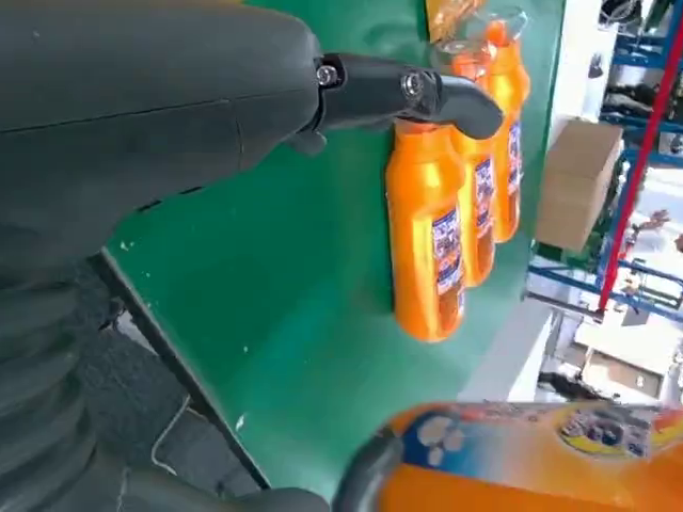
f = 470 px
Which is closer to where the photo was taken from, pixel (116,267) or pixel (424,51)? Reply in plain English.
Between pixel (116,267) and pixel (424,51), the lens is nearest to pixel (116,267).

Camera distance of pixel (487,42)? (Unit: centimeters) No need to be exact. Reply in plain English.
Along the camera's viewing axis, pixel (487,42) is 45 centimetres out.

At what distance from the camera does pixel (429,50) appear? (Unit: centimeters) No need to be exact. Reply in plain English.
From where the picture was taken, pixel (429,50) is about 44 centimetres away.

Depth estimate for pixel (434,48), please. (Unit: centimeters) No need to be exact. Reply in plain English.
Measured from the camera, pixel (434,48) is 44 centimetres away.

